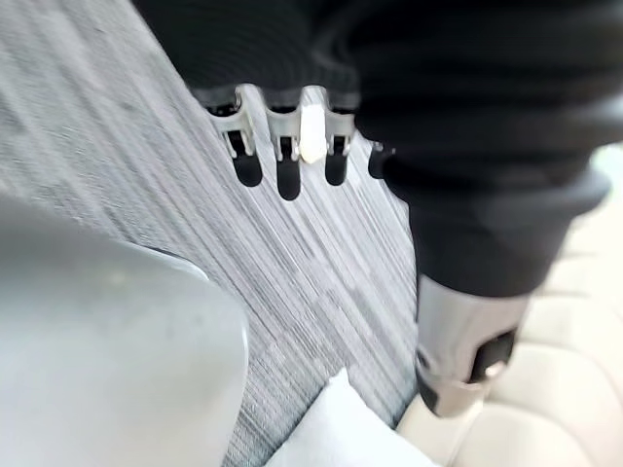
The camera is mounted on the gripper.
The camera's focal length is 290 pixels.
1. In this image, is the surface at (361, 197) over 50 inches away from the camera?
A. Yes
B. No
B.
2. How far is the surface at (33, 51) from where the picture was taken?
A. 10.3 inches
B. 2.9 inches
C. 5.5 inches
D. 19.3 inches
D.
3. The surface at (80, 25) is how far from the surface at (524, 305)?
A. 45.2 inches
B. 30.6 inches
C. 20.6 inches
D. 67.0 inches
B.
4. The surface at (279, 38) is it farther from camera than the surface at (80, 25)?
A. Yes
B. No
B.
